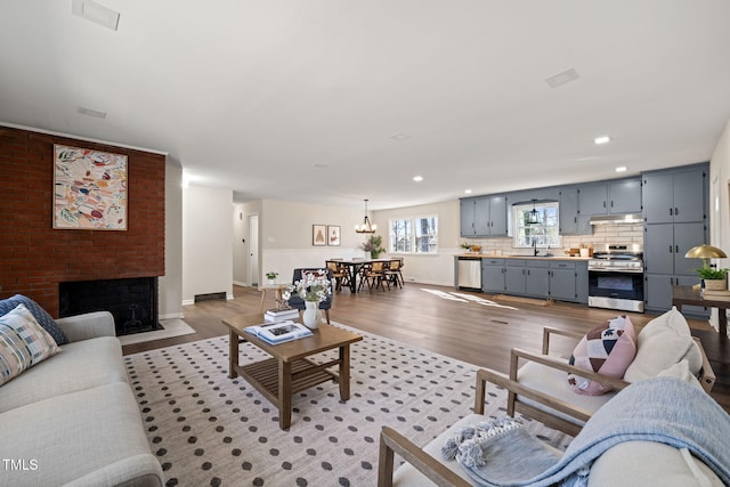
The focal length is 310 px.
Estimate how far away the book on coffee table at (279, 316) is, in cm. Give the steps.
Opposite edges: (263, 316), (299, 314)
Actual size ≈ 32.5 cm
Size in pixels = √((299 − 263)² + (316 − 314)²) = 36 px
Depth = focal length × actual size / size in pixels = 310 × 32.5 / 36 = 279.9 cm
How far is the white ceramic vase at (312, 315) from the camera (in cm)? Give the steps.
Opposite edges: (313, 301), (312, 330)
Actual size ≈ 25.3 cm
Size in pixels = √((313 − 312)² + (330 − 301)²) = 29 px
Depth = focal length × actual size / size in pixels = 310 × 25.3 / 29 = 270.4 cm
